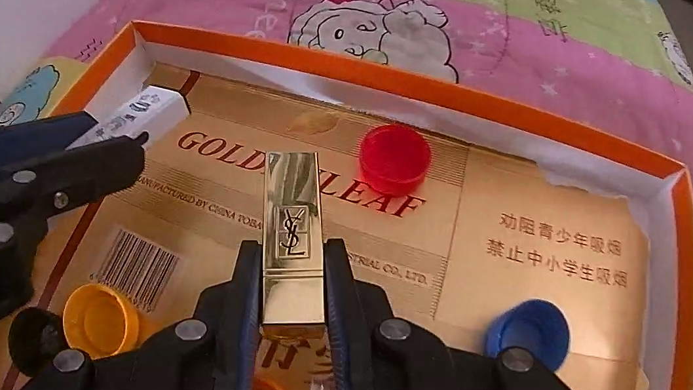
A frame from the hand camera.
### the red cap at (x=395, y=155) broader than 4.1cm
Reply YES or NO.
NO

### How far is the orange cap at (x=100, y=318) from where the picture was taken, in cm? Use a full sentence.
Measured from the camera, the orange cap at (x=100, y=318) is 13.1cm away.

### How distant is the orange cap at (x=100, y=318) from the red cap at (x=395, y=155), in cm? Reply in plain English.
Straight-line distance, the red cap at (x=395, y=155) to the orange cap at (x=100, y=318): 13.7cm.

